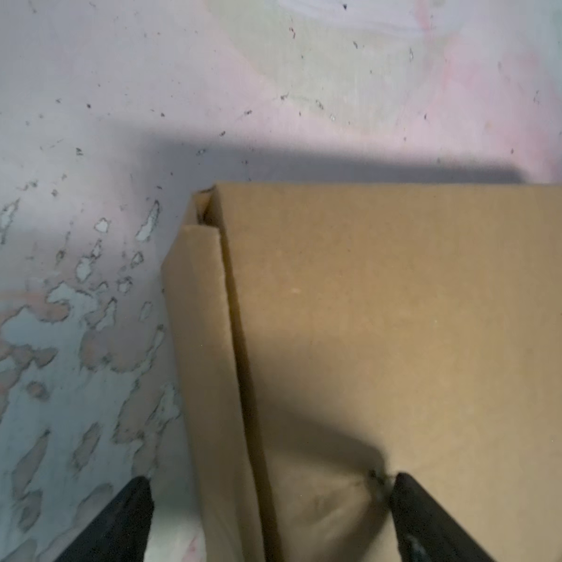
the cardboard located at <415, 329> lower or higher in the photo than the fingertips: higher
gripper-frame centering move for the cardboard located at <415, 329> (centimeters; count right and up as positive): 5, 3
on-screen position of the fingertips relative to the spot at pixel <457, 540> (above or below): above
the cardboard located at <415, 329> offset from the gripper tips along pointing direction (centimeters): 3
